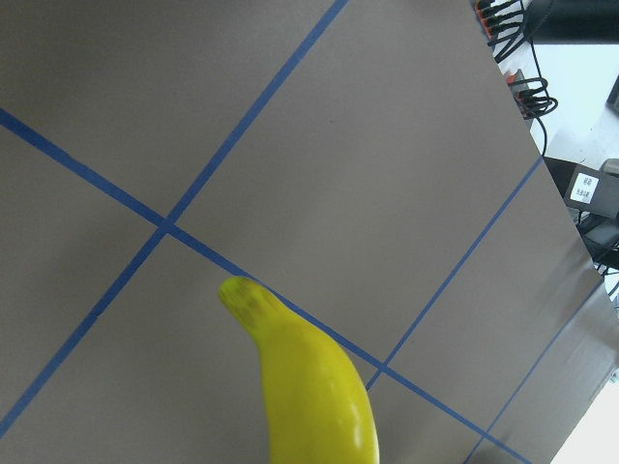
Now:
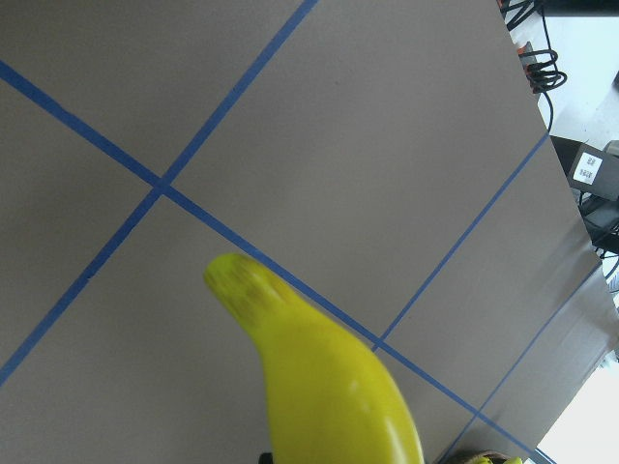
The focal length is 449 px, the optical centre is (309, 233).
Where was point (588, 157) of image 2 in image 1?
[584, 177]
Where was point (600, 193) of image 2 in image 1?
[598, 212]
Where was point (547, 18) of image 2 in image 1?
[537, 47]
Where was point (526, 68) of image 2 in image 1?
[518, 94]
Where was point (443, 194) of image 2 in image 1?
[440, 221]
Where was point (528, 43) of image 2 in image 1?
[519, 70]
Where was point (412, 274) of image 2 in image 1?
[413, 299]
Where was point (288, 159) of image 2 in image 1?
[287, 194]
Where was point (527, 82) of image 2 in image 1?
[518, 110]
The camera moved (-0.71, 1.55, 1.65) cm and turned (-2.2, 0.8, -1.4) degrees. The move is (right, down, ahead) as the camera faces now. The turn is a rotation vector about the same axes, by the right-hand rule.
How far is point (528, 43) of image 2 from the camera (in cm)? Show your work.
Match in image 1: (519, 70)
Lens distortion: small
Without the rotation = (519, 70) rotated by (2.2, -0.8, 1.4) degrees = (519, 57)
Parallax in y = 57 - 43 = 14 px
Pixels from centre = 57 - 233 = -176 px
Depth = (focal length * move down - pixels from centre * move ahead) / parallax = (449 * 1.55 - (-176) * 1.65) / 14 = (695.95 - (-290.4)) / 14 = 986.35 / 14 = 70.5 cm
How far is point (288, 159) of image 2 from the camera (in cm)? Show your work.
Match in image 1: (287, 194)
Lens distortion: small
Without the rotation = (287, 194) rotated by (2.2, -0.8, 1.4) degrees = (282, 176)
Parallax in y = 176 - 159 = 17 px
Pixels from centre = 176 - 233 = -57 px
Depth = (focal length * move down - pixels from centre * move ahead) / parallax = (449 * 1.55 - (-57) * 1.65) / 17 = (695.95 - (-94.05)) / 17 = 790 / 17 = 46.5 cm
